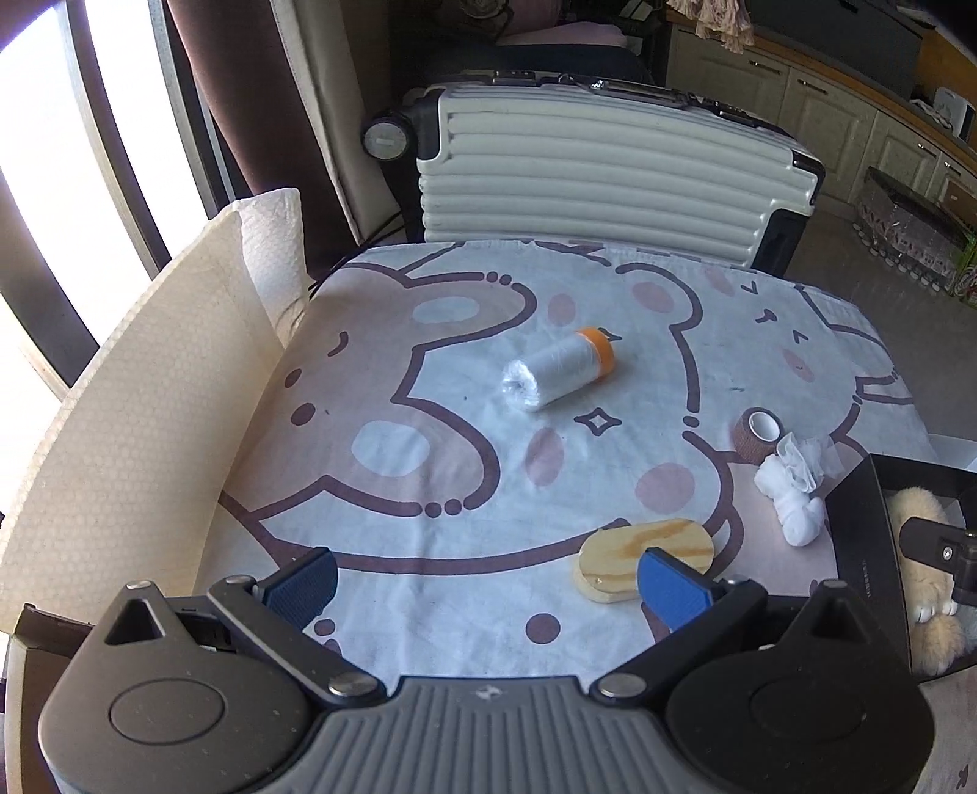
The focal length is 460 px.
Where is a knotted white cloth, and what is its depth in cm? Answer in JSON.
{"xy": [794, 489], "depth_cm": 28.0}
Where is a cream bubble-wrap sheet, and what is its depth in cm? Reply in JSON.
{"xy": [135, 391], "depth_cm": 24.9}
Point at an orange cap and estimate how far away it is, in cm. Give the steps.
Pixel: (599, 351)
Edges: (588, 327), (610, 371)
Size in pixels = sqrt((610 - 588)**2 + (371 - 327)**2) = 49 px
Real size ~ 4.0 cm
Distance = focal length * real size / size in pixels = 460 * 4.0 / 49 = 37.6 cm
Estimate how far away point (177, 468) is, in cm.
29.2
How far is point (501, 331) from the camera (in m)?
0.42
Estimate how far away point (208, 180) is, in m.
0.39
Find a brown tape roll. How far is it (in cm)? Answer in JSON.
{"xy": [756, 431], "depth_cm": 32.8}
